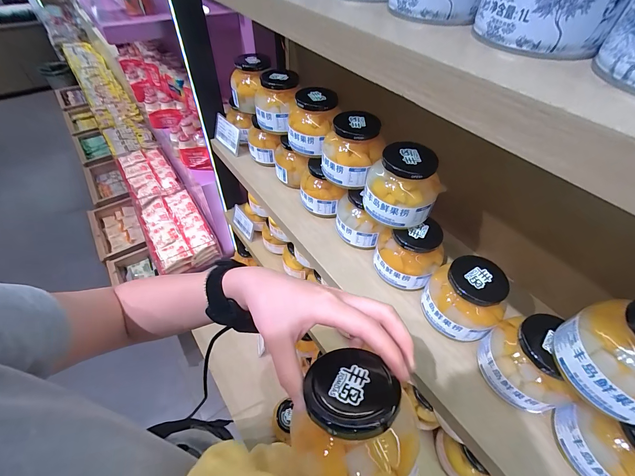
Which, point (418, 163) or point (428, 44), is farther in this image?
point (418, 163)

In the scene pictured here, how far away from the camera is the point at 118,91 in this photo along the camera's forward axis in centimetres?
162.4

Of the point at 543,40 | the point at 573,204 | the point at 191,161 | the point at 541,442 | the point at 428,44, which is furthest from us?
the point at 191,161

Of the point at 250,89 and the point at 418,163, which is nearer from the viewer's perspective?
the point at 418,163

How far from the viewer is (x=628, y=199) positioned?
0.129 metres

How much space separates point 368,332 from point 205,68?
696 mm

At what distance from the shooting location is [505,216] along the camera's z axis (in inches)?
16.60

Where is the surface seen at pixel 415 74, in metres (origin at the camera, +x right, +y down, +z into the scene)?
(0.064, -0.106, 0.190)

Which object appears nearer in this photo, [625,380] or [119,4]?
[625,380]

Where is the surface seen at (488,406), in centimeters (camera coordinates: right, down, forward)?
(19.3, 18.9, 32.9)

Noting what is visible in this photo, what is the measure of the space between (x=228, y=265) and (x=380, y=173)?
0.223 meters

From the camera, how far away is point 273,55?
2.350 feet

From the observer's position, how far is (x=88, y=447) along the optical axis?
18.7cm

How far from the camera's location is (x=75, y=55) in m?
1.943

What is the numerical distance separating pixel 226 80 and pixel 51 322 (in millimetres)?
847

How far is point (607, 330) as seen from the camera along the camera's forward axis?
0.794ft

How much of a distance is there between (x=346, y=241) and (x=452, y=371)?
0.740 feet

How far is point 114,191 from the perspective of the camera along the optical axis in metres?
1.504

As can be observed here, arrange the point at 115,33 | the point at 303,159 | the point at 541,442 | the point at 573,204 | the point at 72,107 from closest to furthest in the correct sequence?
the point at 541,442
the point at 573,204
the point at 303,159
the point at 115,33
the point at 72,107

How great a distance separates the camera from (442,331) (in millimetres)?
368

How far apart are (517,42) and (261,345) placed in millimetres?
760

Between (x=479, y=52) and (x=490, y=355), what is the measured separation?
0.981ft

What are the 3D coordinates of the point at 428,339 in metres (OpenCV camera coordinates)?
(0.142, 0.131, 0.375)
